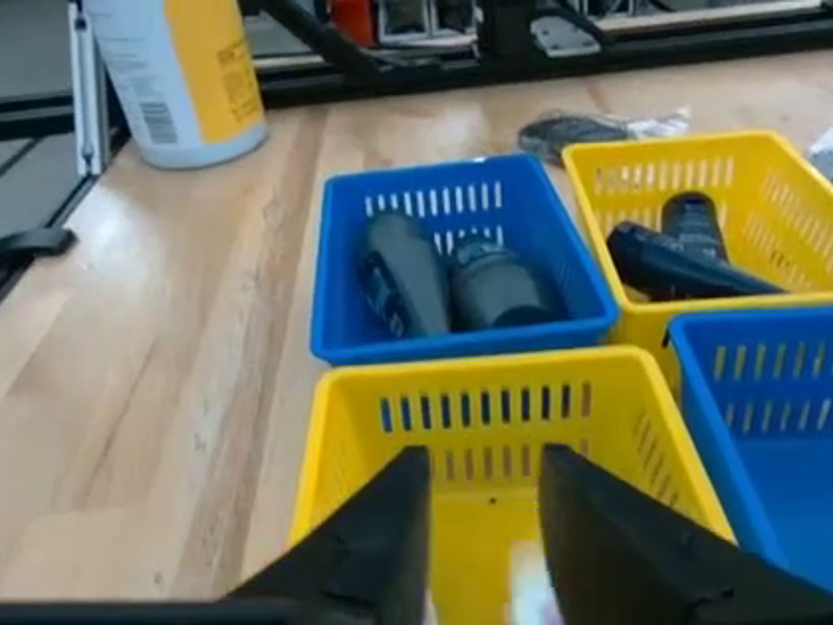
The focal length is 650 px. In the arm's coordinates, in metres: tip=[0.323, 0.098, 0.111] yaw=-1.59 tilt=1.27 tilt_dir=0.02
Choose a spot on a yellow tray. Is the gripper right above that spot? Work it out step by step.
Yellow tray: pixel (480, 407)
Going straight down, the gripper lands: below the image
Offset right in the image: about 0.001 m
Offset up in the image: about 0.093 m
Image right, in the arm's axes = (cos(yaw), sin(yaw)) = (cos(-1.59), sin(-1.59)) = (-0.019, -1.000)
Image up, in the arm's axes = (-sin(yaw), cos(yaw)) = (1.000, -0.019)
Move = offset right * image right + offset up * image up = 0.001 * (-0.019, -1.000) + 0.093 * (1.000, -0.019) = (0.093, -0.003) m
New position = tip + move = (0.323, 0.098) + (0.093, -0.003) = (0.416, 0.095) m
Distance to move = sqrt(0.093^2 + (-0.003)^2) = 0.093 m
Lined up (within 0.02 m)? 0.093 >= 0.02, so no
